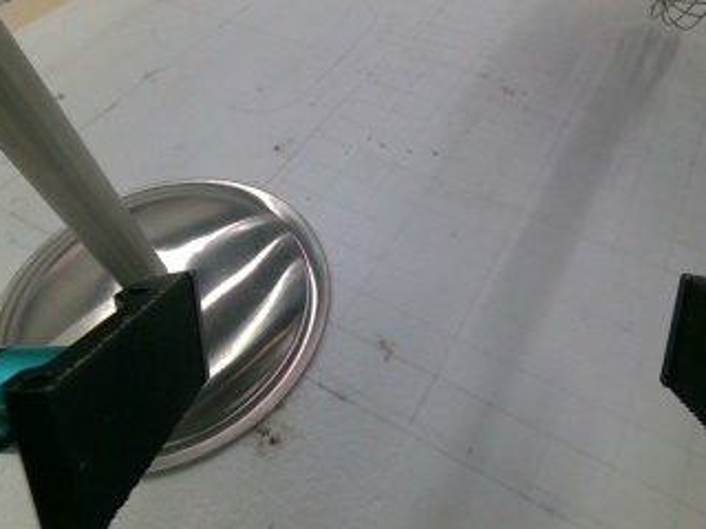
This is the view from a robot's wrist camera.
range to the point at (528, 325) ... 8.0 in.
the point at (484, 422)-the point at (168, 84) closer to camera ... The point at (484, 422).
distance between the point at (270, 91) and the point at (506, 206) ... 6.6 in.
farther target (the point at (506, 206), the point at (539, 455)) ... The point at (506, 206).
